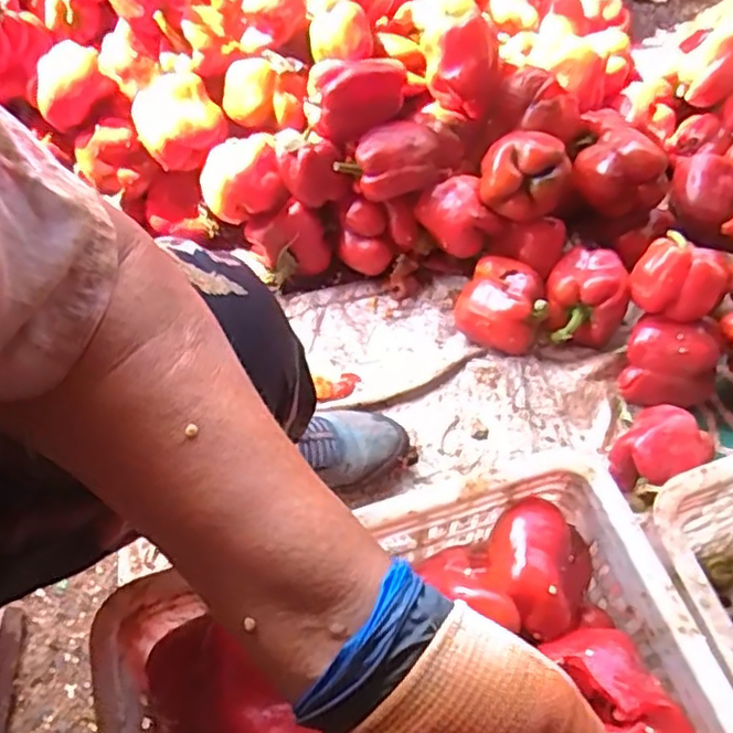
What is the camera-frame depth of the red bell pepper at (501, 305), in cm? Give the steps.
Edges: (520, 261), (483, 347)
True span across the line of sight ~ 11.1 cm
Apparent span = sqrt((520 - 483)**2 + (347 - 261)**2) = 94 px
Focal length ~ 740 px
Depth = focal length * true span / apparent span = 740 * 11.1 / 94 = 87.4 cm
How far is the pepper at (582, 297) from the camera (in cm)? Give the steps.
Edges: (587, 249), (587, 347)
True span across the line of sight ~ 11.6 cm
Apparent span = 347 - 249 = 98 px
Depth = focal length * true span / apparent span = 740 * 11.6 / 98 = 87.6 cm
